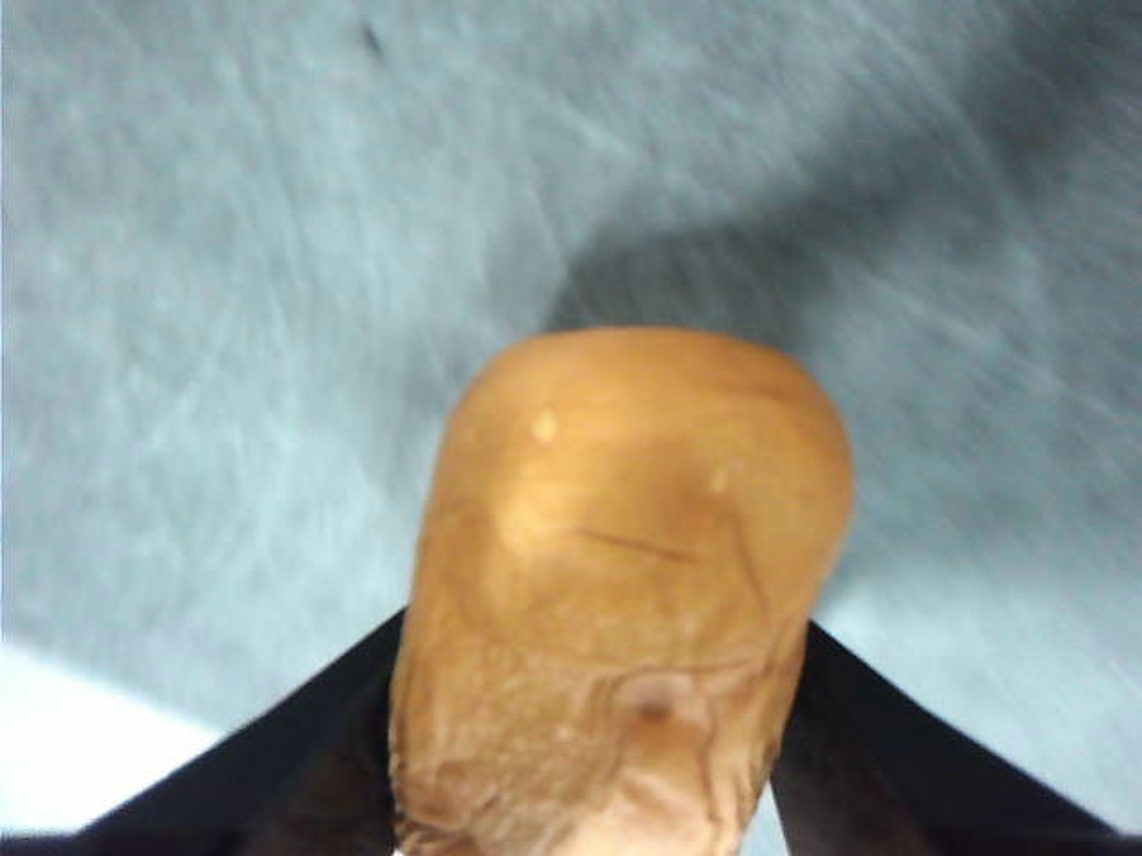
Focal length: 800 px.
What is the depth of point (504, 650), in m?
0.079
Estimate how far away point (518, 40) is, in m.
0.099
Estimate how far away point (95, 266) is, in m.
0.122
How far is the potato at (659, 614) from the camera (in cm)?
8.5
